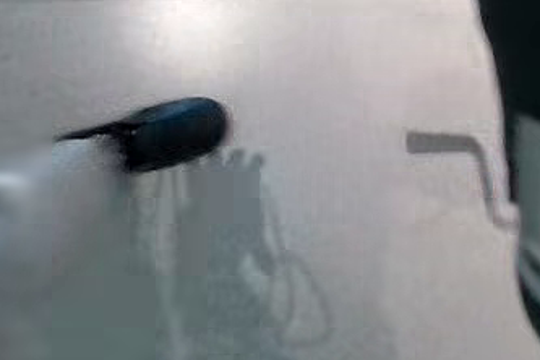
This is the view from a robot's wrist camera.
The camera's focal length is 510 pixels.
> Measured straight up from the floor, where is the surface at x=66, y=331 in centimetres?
0.0 cm.
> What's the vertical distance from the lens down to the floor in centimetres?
56.9 cm.
